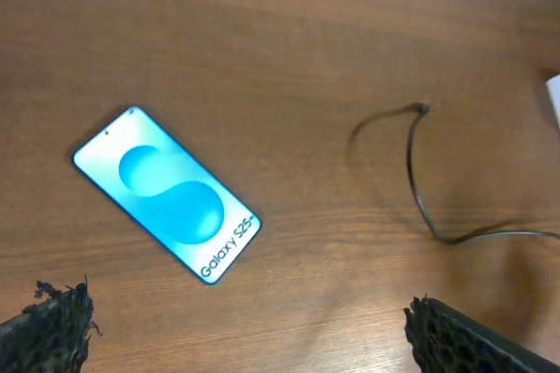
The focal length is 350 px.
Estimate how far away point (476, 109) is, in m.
0.47
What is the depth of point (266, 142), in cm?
34.7
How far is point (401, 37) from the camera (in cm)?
45.0
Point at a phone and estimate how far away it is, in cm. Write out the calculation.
Pixel: (134, 160)
Edges: (101, 130), (236, 255)
Size in the image = sqrt((236 - 101)^2 + (255 - 130)^2) = 184 px
True size: about 15.7 cm
Distance from the camera = focal length * true size / size in the image = 350 * 15.7 / 184 = 29.9 cm
